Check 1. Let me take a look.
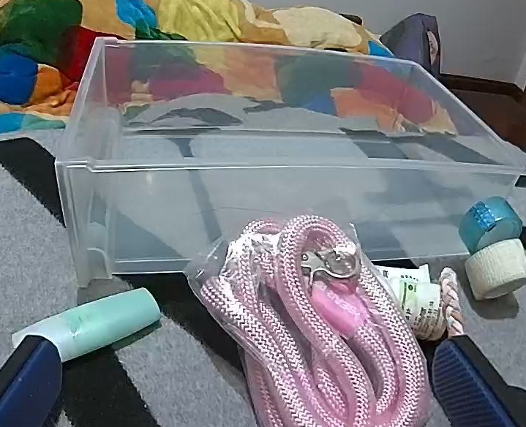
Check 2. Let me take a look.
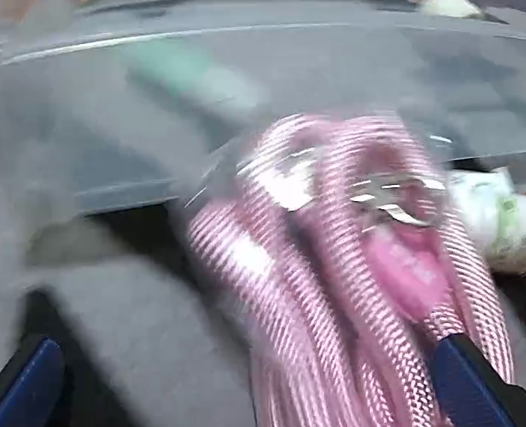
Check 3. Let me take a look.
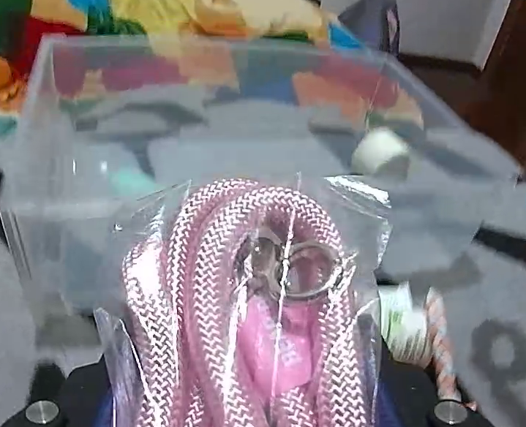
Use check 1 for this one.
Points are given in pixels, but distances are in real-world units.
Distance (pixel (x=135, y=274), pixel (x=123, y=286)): 1.0 cm.
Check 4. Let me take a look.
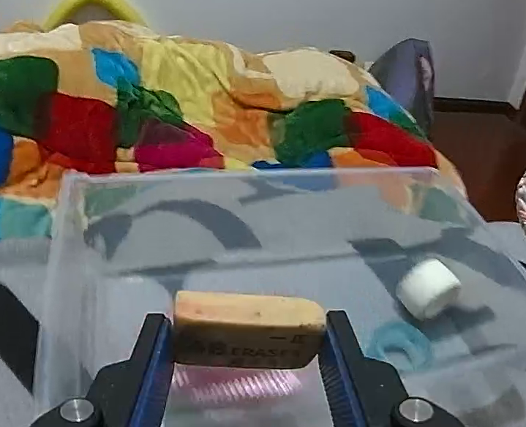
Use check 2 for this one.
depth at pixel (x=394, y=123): 13.2 cm.
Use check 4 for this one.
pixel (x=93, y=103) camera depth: 65.7 cm.
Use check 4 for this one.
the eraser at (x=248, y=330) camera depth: 11.3 cm.
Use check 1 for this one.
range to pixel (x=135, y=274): 22.9 cm.
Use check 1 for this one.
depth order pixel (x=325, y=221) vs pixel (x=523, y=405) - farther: Pixel (x=325, y=221).
